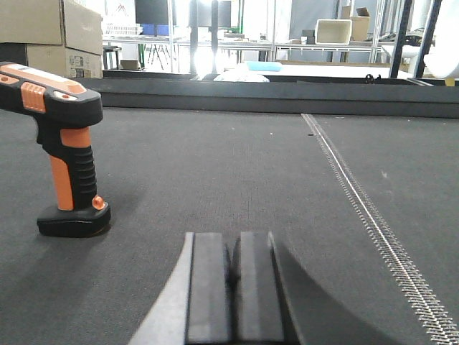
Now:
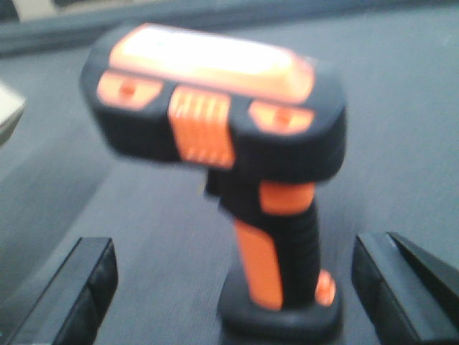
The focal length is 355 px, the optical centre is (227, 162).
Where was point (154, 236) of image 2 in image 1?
[24, 201]
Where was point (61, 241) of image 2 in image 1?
out of view
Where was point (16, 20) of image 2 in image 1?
out of view
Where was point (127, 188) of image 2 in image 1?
[9, 181]
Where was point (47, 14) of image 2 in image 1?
out of view
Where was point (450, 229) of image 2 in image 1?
[198, 199]
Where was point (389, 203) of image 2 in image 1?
[175, 190]
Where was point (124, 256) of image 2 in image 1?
out of view
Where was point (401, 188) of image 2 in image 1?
[184, 185]
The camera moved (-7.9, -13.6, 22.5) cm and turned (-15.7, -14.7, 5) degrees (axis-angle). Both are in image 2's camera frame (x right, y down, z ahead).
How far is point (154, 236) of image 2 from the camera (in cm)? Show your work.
Match in image 1: (24, 201)
Lens distortion: small
Corrected for the turn = (24, 201) rotated by (15.7, 14.7, -5) degrees = (131, 116)
Shift in y = 116 − 236 = -120 px
Pixels from centre = 116 − 162 = -46 px
Depth = (focal length × move down − pixels from centre × move ahead) ÷ shift = (355 × (-13.6) − (-46) × 22.5) ÷ (-120) = (-4828 − (-1035)) ÷ (-120) = -3793 ÷ (-120) = 31.6 cm
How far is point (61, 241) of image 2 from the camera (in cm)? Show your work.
Match in image 1: out of view, so can't triangulate
Depth ≈ 33.4 cm
